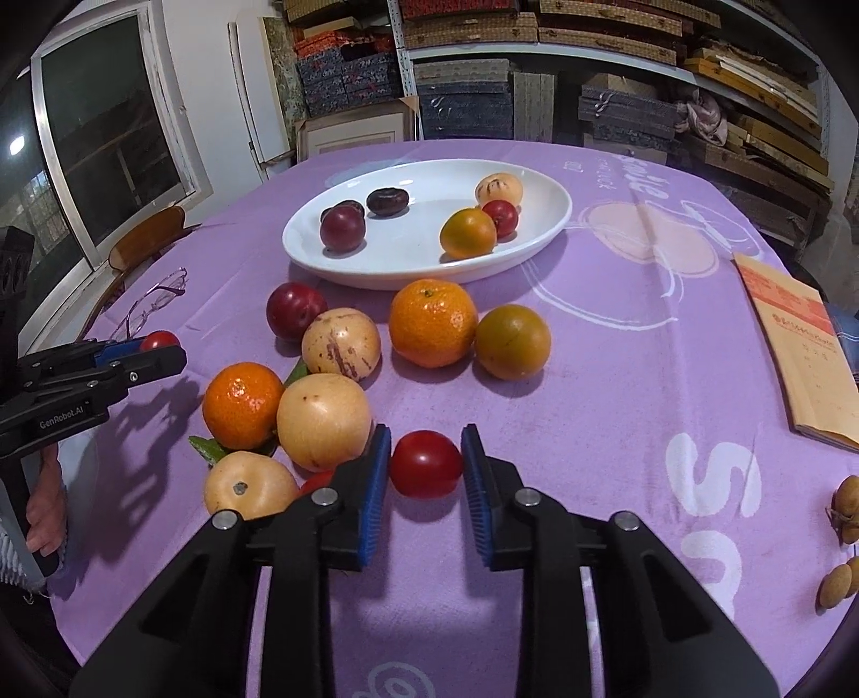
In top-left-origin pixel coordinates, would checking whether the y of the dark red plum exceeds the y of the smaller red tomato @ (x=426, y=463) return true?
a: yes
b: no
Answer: b
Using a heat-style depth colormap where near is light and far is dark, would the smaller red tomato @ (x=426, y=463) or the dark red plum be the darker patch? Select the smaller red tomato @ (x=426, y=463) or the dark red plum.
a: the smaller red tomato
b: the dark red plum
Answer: b
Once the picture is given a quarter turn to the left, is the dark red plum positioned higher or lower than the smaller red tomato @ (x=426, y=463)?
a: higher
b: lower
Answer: b
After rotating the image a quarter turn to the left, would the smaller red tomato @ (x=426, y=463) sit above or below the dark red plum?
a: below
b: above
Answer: b
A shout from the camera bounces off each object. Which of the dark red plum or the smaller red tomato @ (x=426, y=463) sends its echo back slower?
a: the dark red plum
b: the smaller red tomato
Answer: a
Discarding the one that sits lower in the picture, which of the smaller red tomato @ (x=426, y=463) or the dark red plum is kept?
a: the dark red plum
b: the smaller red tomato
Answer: a
